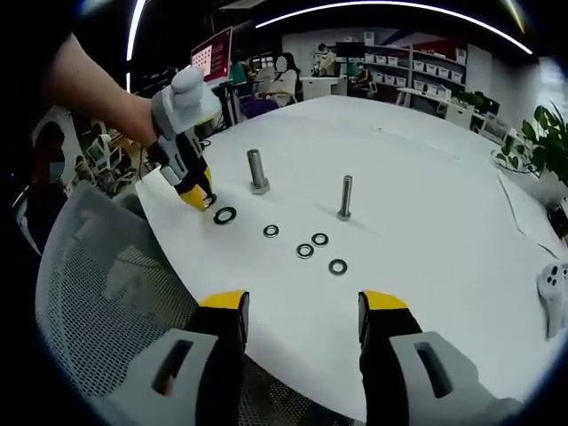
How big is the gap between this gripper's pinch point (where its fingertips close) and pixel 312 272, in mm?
58

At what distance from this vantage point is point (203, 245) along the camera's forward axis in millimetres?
223

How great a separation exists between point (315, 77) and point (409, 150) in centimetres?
369.7

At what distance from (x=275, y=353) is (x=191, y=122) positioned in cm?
25.5

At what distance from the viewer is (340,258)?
193 millimetres

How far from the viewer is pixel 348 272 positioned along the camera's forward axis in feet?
0.592

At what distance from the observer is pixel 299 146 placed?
16.27 inches

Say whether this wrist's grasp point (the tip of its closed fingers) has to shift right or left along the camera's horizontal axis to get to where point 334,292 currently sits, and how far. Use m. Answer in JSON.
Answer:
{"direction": "right", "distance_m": 0.025}

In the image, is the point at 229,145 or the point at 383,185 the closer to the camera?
the point at 383,185

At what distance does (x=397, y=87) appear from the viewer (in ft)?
11.449

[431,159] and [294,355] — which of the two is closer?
[294,355]

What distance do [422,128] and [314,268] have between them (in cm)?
67.7

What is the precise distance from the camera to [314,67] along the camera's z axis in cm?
369.5

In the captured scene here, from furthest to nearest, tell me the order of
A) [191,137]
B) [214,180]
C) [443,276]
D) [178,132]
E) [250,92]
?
1. [250,92]
2. [214,180]
3. [191,137]
4. [178,132]
5. [443,276]

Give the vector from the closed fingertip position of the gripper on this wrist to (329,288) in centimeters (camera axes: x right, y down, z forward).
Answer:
(2.1, 2.0, 4.1)

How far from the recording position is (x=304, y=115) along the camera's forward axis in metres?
0.633

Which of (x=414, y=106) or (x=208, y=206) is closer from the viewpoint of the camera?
(x=208, y=206)

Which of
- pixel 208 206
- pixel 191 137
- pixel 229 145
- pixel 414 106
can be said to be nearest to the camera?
pixel 191 137

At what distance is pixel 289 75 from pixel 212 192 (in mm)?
2368

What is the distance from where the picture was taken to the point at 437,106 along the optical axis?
273.0 centimetres

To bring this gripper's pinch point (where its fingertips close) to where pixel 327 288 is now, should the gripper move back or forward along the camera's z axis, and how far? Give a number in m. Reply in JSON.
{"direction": "forward", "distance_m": 0.042}

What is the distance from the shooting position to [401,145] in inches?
15.88

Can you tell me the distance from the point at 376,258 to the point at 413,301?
64mm

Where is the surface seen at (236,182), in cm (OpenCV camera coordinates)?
(-10.8, -5.3, 32.6)

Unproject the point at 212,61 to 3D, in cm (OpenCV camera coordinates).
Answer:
(-36.0, -64.9, 55.3)

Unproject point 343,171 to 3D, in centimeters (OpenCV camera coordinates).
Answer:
(8.3, -7.0, 31.9)

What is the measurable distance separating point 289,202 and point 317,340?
18.6 centimetres
